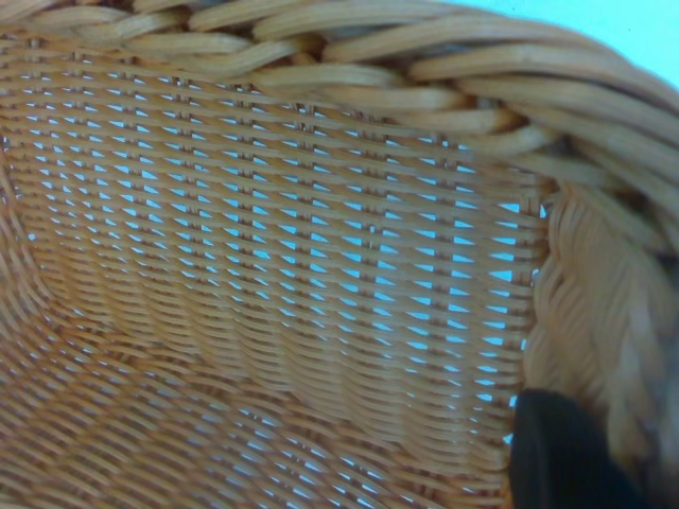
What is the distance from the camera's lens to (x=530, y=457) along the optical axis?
0.110 m

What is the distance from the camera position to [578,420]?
0.357ft

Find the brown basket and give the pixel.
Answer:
(298,266)

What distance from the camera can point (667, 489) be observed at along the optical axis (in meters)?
0.108
